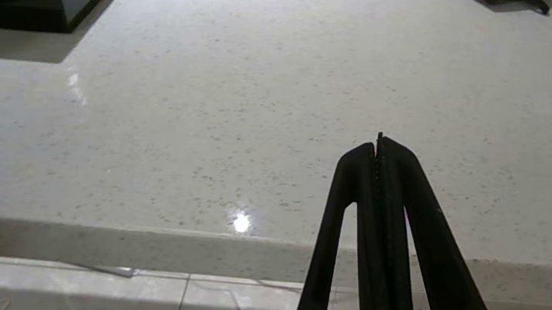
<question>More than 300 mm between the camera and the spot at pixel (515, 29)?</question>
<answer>yes</answer>
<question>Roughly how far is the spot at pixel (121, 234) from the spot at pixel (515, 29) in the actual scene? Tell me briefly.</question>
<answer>442 mm</answer>
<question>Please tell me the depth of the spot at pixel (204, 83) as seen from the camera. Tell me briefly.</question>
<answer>Maybe 411 mm.</answer>
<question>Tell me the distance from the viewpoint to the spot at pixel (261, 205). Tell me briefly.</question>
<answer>310 mm or so.</answer>
